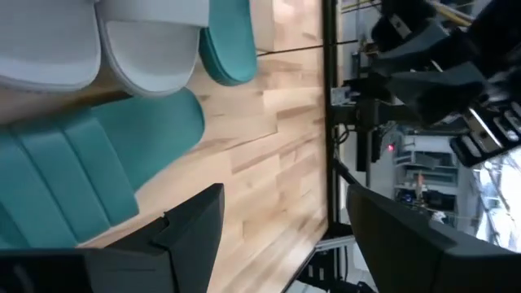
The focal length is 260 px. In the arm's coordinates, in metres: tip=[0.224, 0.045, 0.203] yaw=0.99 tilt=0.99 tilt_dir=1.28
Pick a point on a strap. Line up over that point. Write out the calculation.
Strap: at (70, 176)
Going straight down, the gripper lands at: (99, 161)
Error right in the picture ≈ -0.017 m
Error up in the picture ≈ -0.010 m
Picture right, in the arm's axes = (cos(yaw), sin(yaw)) = (cos(0.99), sin(0.99)) = (0.549, 0.836)
Picture up, in the arm's axes = (-sin(yaw), cos(yaw)) = (-0.836, 0.549)
Move = error right × picture right + error up × picture up = -0.017 × (0.549, 0.836) + (-0.010) × (-0.836, 0.549) = (-0.001, -0.020) m
New position = tip + move = (0.224, 0.045) + (-0.001, -0.020) = (0.223, 0.025) m
Length of the move = √((-0.001)² + (-0.020)²) = 0.02002 m
Lined up before the move (within 0.02 m)? 0.02002 ≥ 0.02, so no
